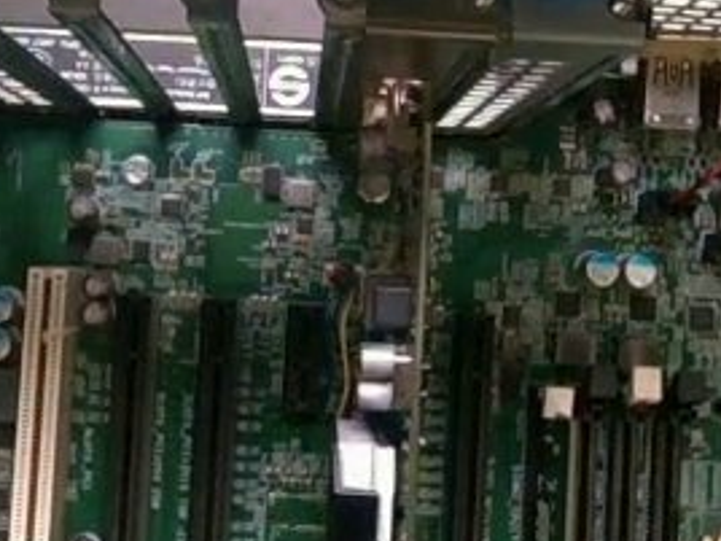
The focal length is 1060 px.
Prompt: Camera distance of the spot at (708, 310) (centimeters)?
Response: The depth is 26.7 centimetres.

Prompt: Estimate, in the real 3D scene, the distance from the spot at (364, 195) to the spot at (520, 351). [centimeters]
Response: My estimate is 5.4 centimetres.

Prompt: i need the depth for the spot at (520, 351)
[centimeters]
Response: I'd say 26.5 centimetres.

